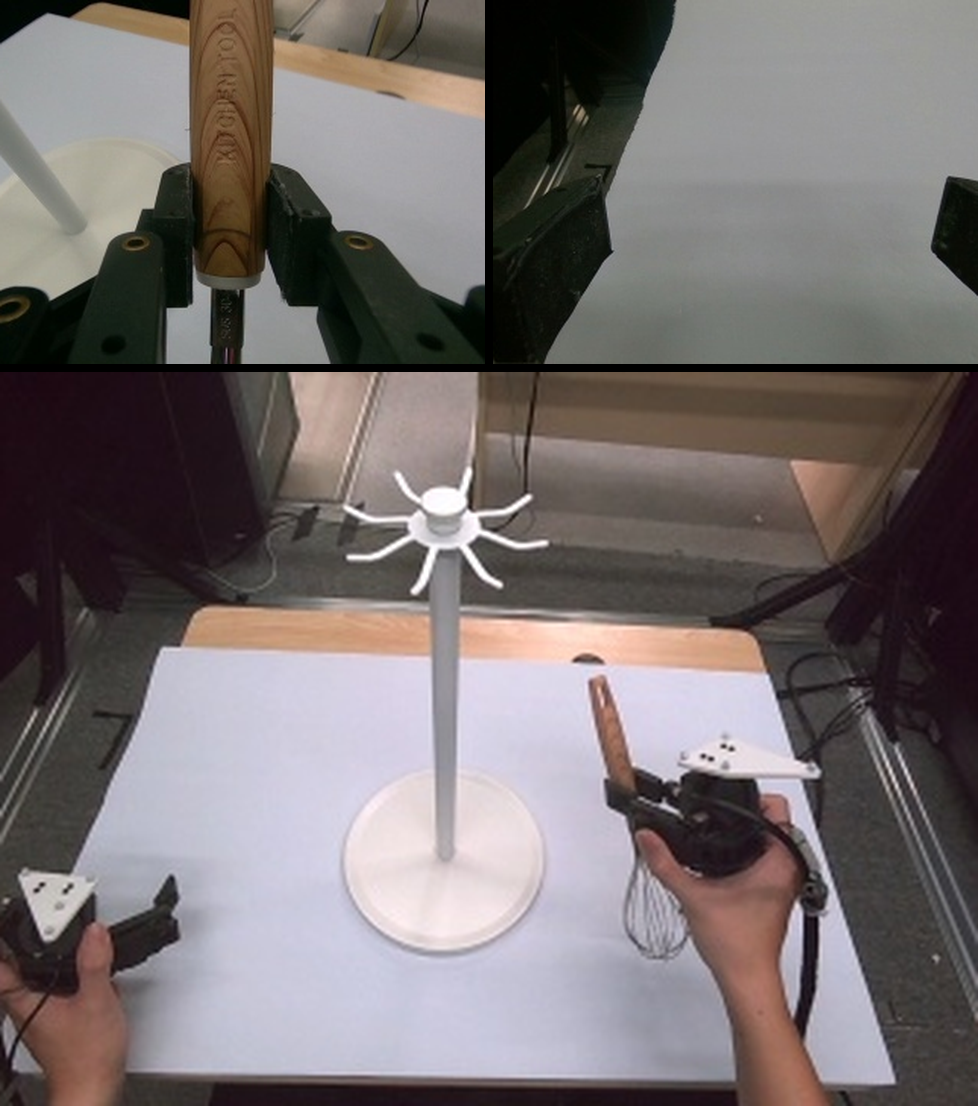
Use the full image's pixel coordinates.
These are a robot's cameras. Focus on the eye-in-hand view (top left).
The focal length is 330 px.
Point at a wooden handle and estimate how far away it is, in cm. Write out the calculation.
Location: (229, 143)
Edge pixels: (191, 144), (270, 144)
Span in pixels = 270 − 191 = 79 px
Physical span ≈ 2.3 cm
Depth = focal length × physical span ÷ span in pixels = 330 × 2.3 ÷ 79 = 9.6 cm
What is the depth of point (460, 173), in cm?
27.3
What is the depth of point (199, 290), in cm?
24.1
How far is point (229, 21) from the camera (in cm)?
8.8
